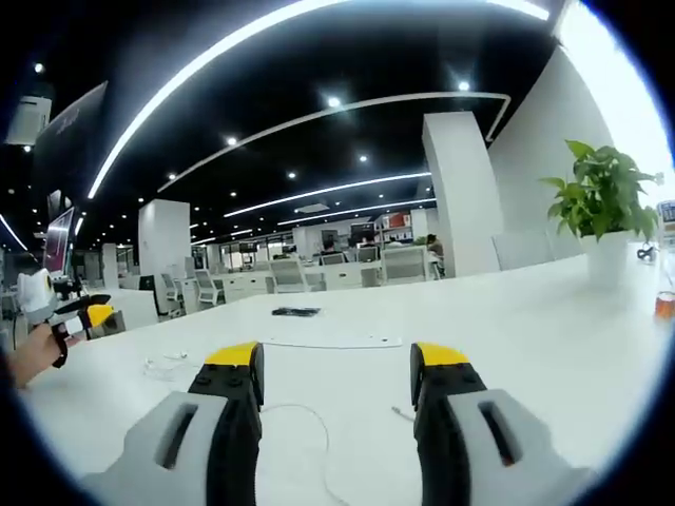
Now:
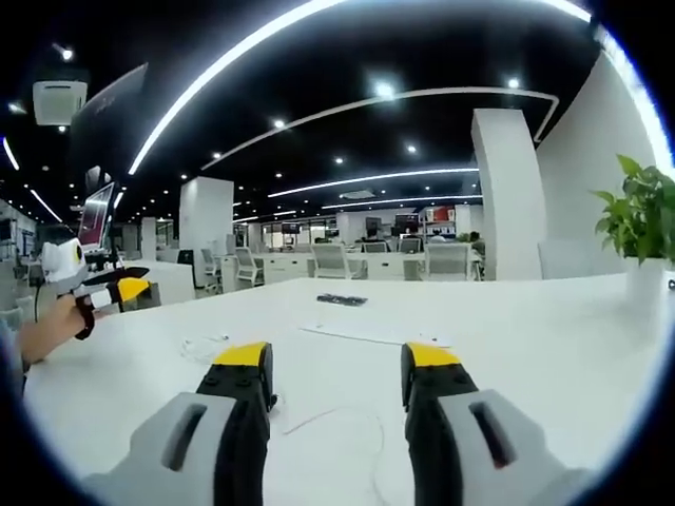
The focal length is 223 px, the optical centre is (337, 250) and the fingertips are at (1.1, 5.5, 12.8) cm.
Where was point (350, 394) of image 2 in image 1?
[303, 398]
